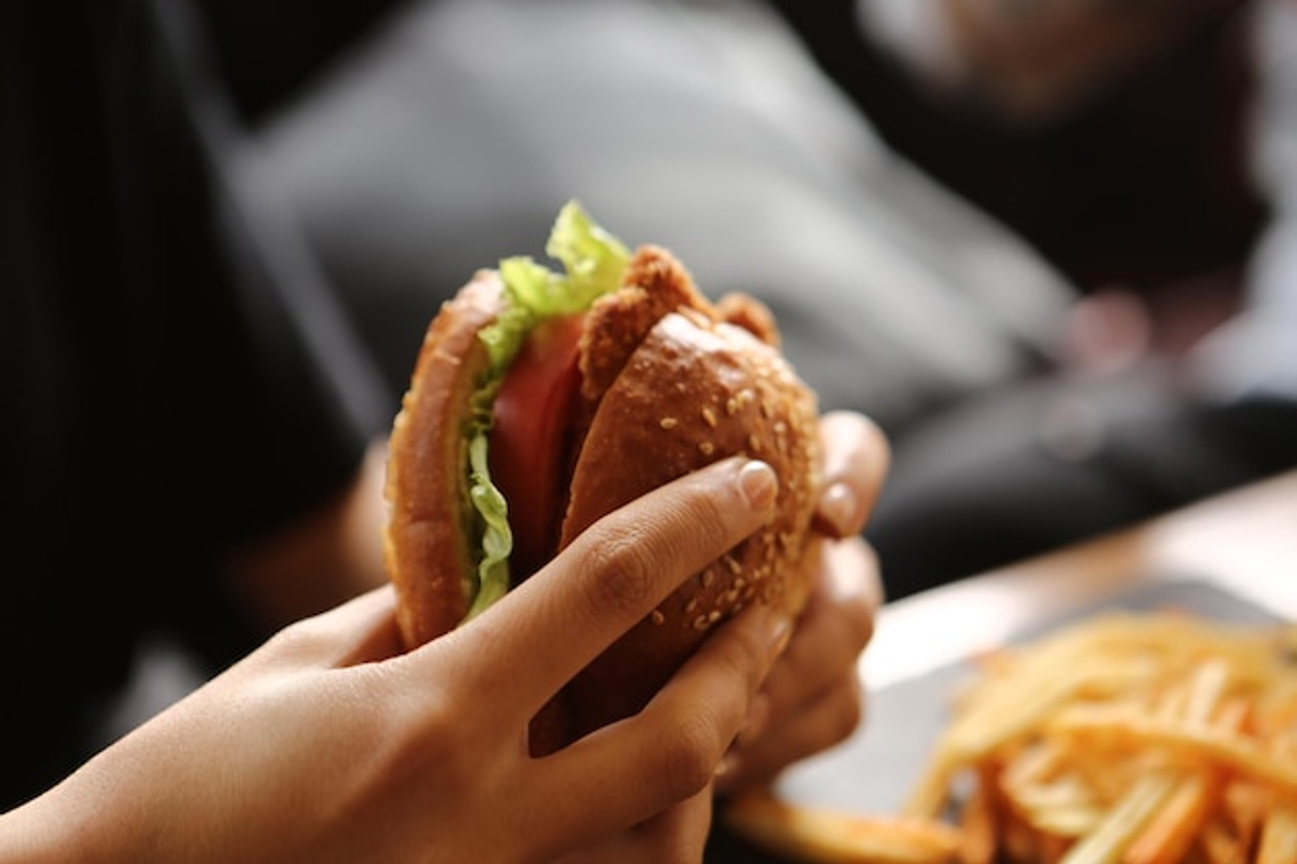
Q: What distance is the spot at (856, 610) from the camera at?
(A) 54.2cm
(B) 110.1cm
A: (A)
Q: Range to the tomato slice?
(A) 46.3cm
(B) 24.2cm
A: (A)
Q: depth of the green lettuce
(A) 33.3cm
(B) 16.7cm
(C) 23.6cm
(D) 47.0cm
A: (D)
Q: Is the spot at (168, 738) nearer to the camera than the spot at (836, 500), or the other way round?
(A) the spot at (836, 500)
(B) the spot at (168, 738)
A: (B)
